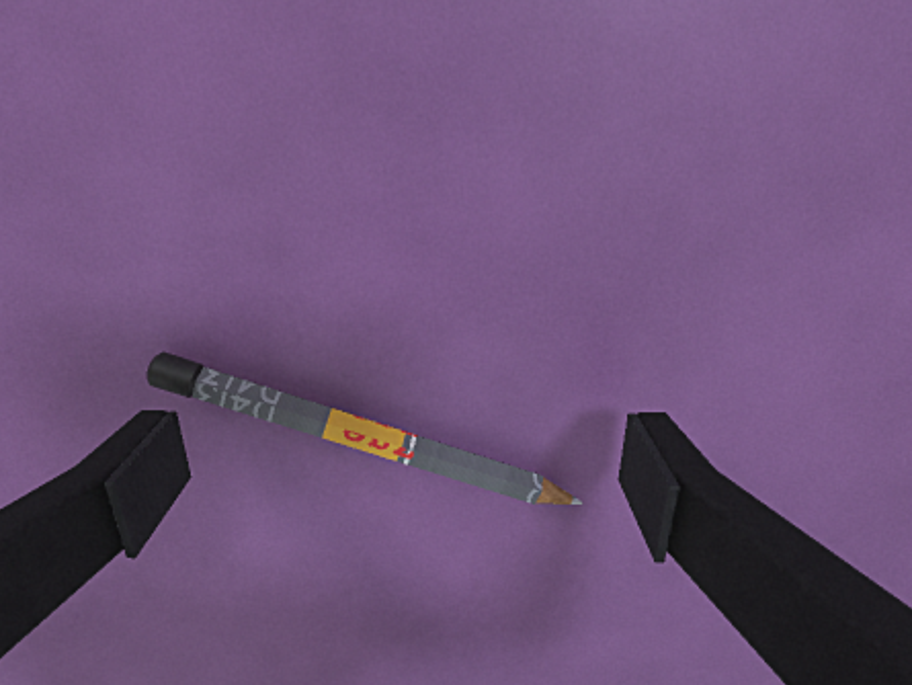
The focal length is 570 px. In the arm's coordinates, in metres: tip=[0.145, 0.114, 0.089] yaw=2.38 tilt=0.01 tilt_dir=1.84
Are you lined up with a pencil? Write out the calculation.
Pencil: pixel (351, 429)
Where the gripper would land: (406, 410)
Gap right in the picture ~ -0.012 m
Gap up in the picture ~ 0.000 m
Picture right, in the arm's axes = (cos(yaw), sin(yaw)) = (cos(2.38), sin(2.38)) = (-0.724, 0.690)
Picture up, in the arm's axes = (-sin(yaw), cos(yaw)) = (-0.690, -0.724)
Move = gap right * picture right + gap up * picture up = -0.012 * (-0.724, 0.690) + 0.000 * (-0.690, -0.724) = (0.009, -0.008) m
Target = tip + move = (0.145, 0.114) + (0.009, -0.008) = (0.154, 0.106) m
Length of the move = sqrt(0.009**2 + (-0.008)**2) = 0.012 m
Lined up (within 0.02 m)? 0.012 < 0.02, so yes
